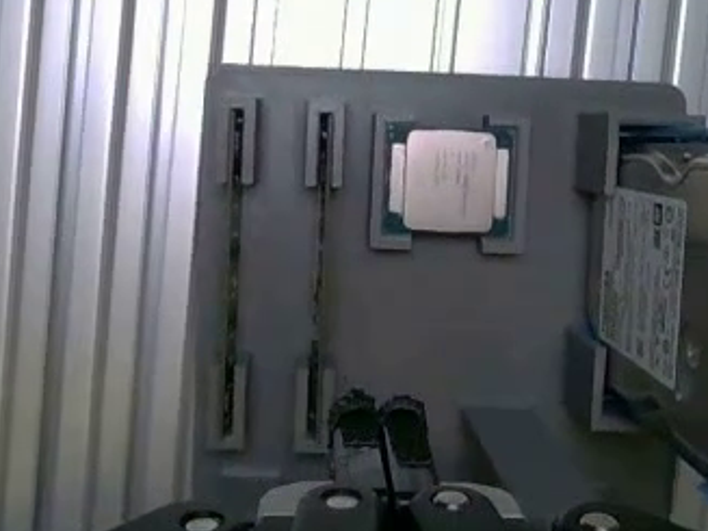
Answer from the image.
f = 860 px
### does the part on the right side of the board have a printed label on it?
yes, there's a pale label with printing on its side.

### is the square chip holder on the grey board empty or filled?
it's filled, with a chip sitting in it.

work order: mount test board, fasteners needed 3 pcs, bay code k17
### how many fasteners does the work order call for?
3 pcs

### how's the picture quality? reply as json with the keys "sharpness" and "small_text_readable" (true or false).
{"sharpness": "a bit soft", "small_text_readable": false}

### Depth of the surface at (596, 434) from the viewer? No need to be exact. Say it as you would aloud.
Thirty-nine centimetres.

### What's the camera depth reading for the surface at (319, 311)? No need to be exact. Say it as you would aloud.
Thirty-seven centimetres.

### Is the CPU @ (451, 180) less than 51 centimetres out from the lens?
Yes.

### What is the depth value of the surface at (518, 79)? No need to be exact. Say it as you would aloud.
Thirty-six centimetres.

